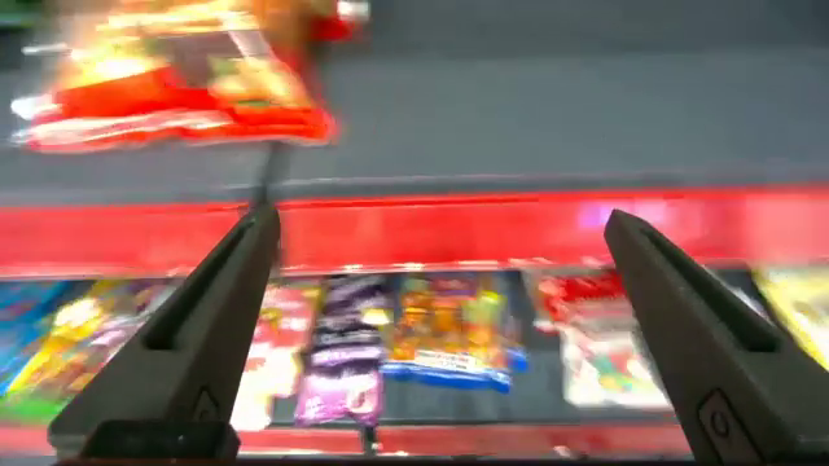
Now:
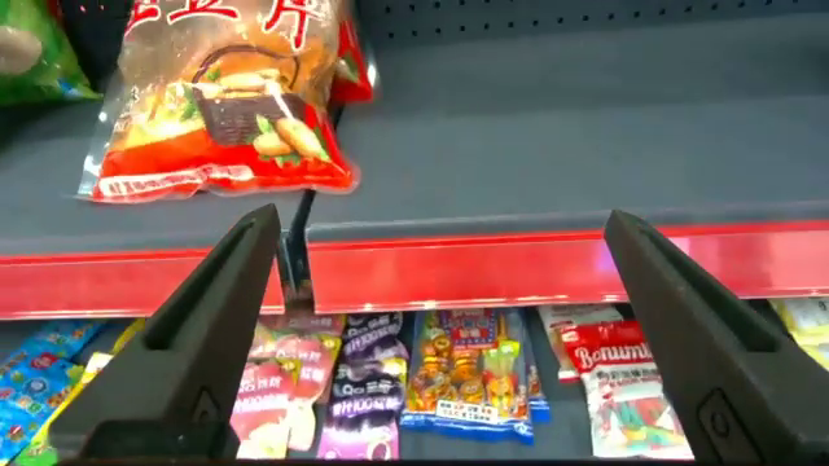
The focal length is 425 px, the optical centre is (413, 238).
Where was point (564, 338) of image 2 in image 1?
[541, 288]
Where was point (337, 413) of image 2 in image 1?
[317, 362]
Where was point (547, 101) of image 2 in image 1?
[540, 44]
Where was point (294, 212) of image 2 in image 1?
[261, 165]
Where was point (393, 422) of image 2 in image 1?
[373, 371]
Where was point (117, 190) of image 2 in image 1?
[58, 138]
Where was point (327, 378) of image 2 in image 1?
[306, 328]
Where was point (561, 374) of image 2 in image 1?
[537, 322]
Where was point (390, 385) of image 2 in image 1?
[370, 334]
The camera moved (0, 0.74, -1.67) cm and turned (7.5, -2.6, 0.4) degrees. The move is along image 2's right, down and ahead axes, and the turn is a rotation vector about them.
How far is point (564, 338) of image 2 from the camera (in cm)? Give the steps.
Match in image 1: (541, 288)
Lens distortion: small
Corrected for the turn = (541, 288) rotated by (-7.5, 2.6, -0.4) degrees = (566, 346)
Shift in y = 346 - 338 = 8 px, too small to triangulate
Estimated depth ≈ 59.6 cm
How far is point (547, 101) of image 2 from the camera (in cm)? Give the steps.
Match in image 1: (540, 44)
Lens distortion: small
Corrected for the turn = (540, 44) rotated by (-7.5, 2.6, -0.4) degrees = (553, 105)
Shift in x = 553 - 547 = 6 px, too small to triangulate
Estimated depth ≈ 32.9 cm
